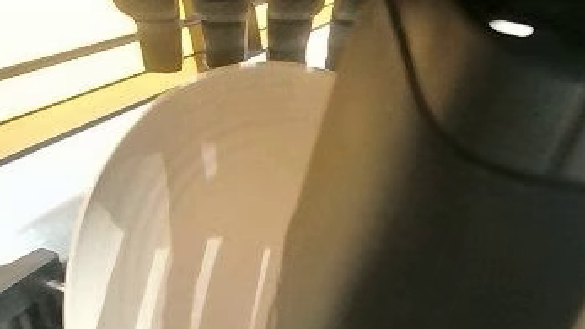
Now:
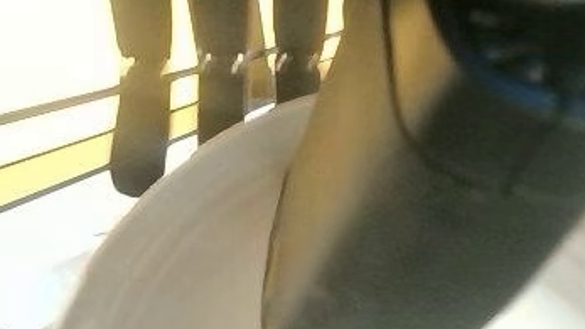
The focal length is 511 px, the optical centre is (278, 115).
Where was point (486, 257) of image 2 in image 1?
on the gripper
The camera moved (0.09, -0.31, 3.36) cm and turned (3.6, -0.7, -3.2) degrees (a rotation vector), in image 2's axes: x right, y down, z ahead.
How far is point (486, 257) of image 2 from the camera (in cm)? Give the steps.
Match in image 1: it moves with the camera, so can't triangulate
Depth ≈ 6.5 cm
